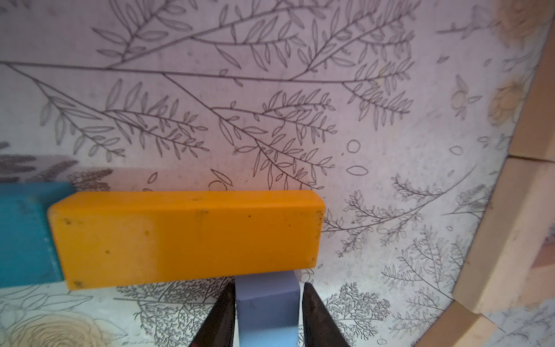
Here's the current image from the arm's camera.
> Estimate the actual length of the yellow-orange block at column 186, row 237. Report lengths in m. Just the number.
0.090
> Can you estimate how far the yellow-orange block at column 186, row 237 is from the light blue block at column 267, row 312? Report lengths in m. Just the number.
0.046
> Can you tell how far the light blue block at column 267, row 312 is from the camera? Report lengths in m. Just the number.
0.081
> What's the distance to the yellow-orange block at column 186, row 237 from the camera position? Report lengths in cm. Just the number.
6.7
